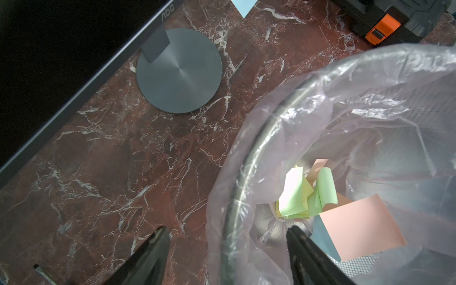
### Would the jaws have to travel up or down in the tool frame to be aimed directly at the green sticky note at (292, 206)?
Down

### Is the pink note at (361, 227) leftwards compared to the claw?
No

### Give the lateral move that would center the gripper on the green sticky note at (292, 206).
Right 10.4 centimeters

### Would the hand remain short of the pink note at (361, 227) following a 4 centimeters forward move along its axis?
Yes

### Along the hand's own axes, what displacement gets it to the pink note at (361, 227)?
Right 16.6 centimeters; down 8.9 centimeters; forward 6.8 centimeters

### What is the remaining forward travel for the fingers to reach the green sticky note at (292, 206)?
About 12.3 centimeters

